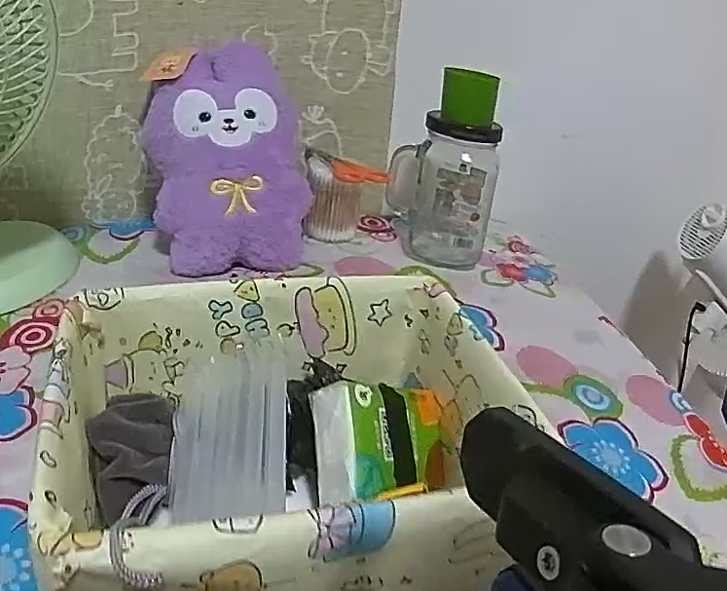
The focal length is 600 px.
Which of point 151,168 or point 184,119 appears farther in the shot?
point 151,168

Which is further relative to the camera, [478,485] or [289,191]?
[289,191]

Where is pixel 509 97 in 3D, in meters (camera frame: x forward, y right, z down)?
(0.674, 0.180, -0.236)

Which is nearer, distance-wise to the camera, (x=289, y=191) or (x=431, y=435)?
(x=431, y=435)

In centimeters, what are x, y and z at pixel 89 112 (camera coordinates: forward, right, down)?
(53.8, -26.4, -19.3)

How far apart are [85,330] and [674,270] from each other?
909 mm

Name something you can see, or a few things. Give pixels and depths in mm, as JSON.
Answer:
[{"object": "purple plush toy", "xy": [225, 161], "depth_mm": 491}, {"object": "green tissue pack", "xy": [379, 433], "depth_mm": 263}, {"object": "grey cloth", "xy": [130, 448], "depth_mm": 235}, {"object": "green lid", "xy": [470, 96], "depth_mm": 519}]

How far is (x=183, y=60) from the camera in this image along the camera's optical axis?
20.09 inches

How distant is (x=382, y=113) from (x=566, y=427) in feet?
1.297

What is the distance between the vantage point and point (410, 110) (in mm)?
647

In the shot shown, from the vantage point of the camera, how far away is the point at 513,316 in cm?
51.9

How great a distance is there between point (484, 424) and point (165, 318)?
21.2 centimetres

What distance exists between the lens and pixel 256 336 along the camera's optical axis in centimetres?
30.6

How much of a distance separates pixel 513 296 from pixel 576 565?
1.645ft

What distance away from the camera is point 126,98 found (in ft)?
1.788

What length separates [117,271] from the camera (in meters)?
0.503

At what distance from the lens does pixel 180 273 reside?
1.643 feet

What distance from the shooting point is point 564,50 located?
2.181 feet
